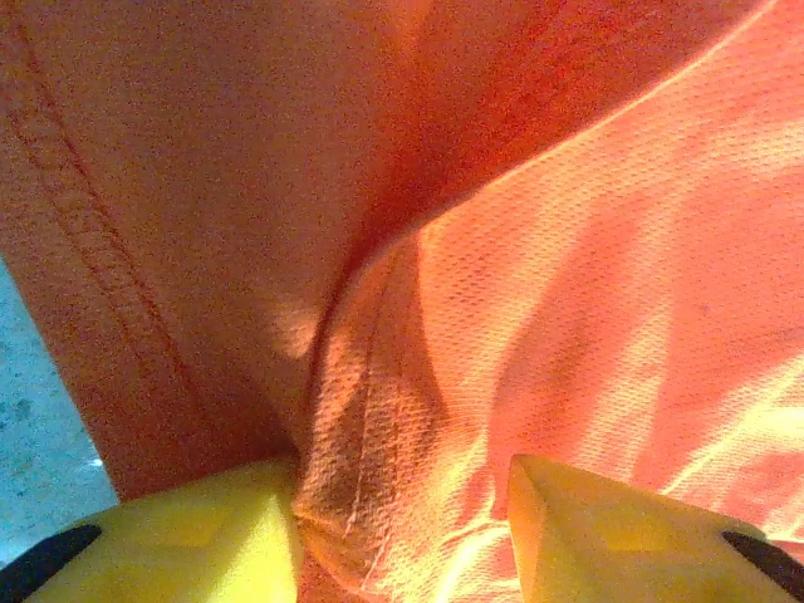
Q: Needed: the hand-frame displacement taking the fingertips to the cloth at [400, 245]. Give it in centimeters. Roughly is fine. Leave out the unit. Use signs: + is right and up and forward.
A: 0, 4, 1
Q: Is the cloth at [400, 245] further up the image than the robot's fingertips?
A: yes
